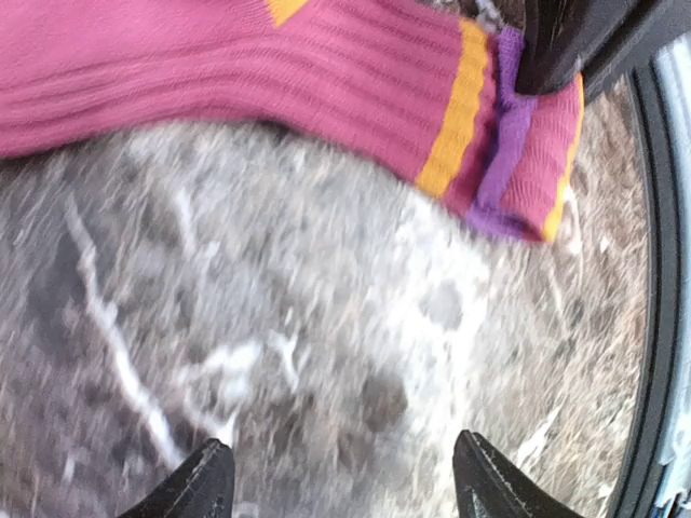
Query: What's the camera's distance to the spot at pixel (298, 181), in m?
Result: 0.104
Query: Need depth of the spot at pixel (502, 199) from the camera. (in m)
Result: 0.094
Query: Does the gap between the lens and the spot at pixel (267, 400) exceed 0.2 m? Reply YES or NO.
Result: NO.
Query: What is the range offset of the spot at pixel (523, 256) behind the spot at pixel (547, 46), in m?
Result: 0.026
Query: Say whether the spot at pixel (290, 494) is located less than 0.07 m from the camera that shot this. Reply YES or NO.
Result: NO.
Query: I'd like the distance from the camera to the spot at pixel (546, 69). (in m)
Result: 0.093
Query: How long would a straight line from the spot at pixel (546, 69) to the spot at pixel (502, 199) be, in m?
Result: 0.048
